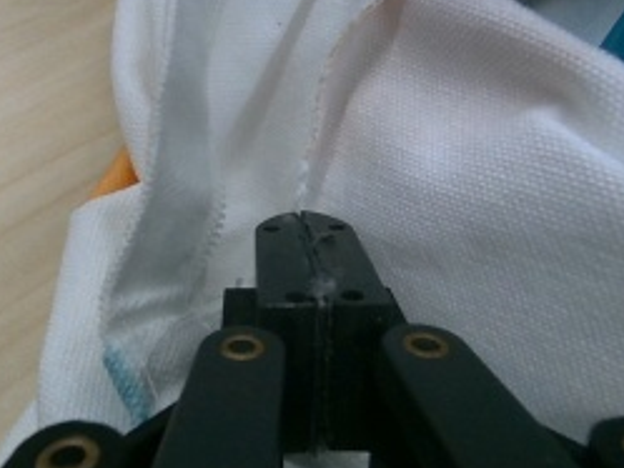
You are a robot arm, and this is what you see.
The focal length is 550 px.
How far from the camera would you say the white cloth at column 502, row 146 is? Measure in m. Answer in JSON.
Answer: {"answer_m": 0.094}
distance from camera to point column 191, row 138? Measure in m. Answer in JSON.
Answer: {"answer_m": 0.122}
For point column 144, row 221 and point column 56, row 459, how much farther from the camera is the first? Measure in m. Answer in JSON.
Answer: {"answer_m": 0.044}
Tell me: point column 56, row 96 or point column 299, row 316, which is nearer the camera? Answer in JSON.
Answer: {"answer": "point column 299, row 316"}
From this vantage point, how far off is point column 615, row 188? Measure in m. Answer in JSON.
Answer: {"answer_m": 0.085}
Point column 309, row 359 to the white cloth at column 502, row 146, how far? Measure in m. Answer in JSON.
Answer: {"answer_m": 0.048}
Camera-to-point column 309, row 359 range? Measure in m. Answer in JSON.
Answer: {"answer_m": 0.082}
